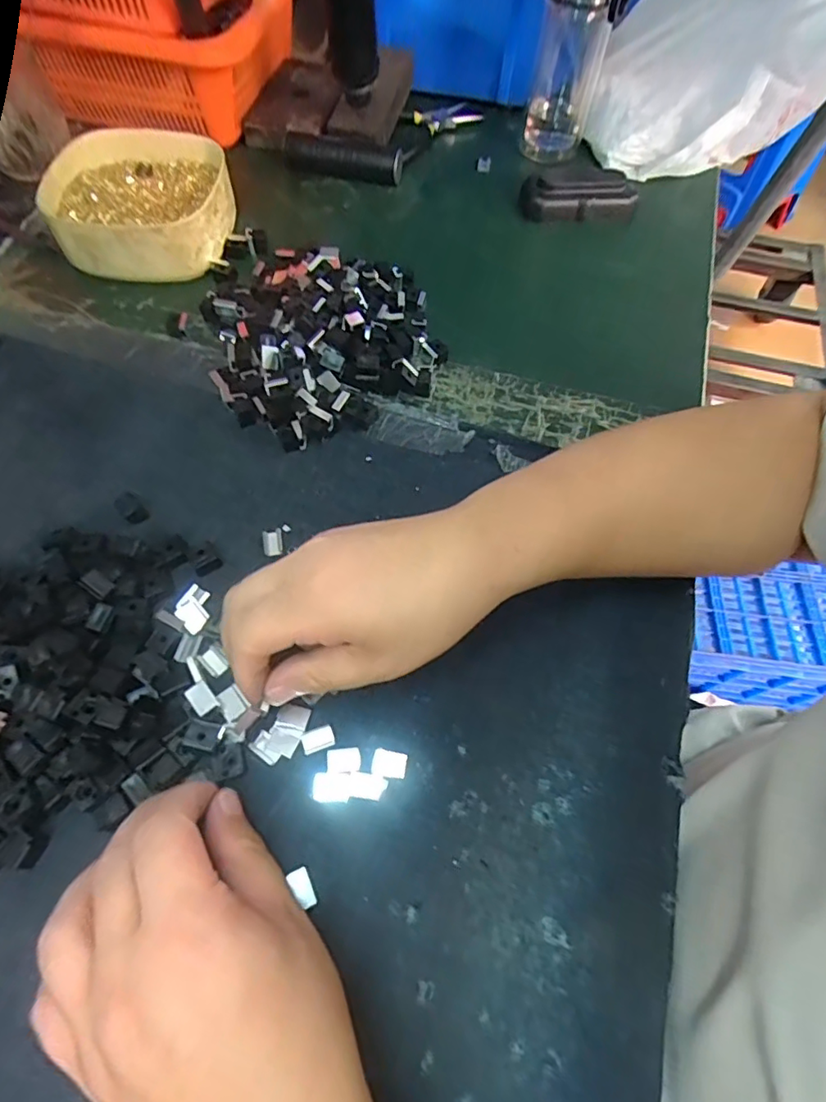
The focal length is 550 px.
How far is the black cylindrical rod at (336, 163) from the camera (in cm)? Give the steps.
Opposite edges: (283, 148), (403, 168)
True span ≈ 11.8 cm
Apparent span = √((403 − 283)² + (168 − 148)²) = 122 px
Depth = focal length × true span ÷ apparent span = 550 × 11.8 ÷ 122 = 53.2 cm
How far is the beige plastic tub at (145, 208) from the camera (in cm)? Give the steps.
Opposite edges: (36, 206), (236, 206)
True span ≈ 17.3 cm
Apparent span = 236 − 36 = 200 px
Depth = focal length × true span ÷ apparent span = 550 × 17.3 ÷ 200 = 47.6 cm
